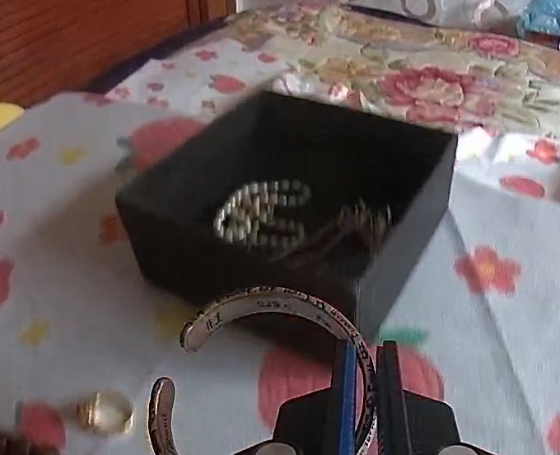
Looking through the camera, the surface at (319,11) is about 137.2 cm away.
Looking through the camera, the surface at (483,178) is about 77.0 cm away.
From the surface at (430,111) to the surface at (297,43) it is 43.1 cm.
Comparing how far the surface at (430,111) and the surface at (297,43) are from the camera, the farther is the surface at (297,43).
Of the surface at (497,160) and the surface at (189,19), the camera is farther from the surface at (189,19).
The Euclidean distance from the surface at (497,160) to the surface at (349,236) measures 63.9 cm.
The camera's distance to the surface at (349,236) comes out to 26.9 cm.
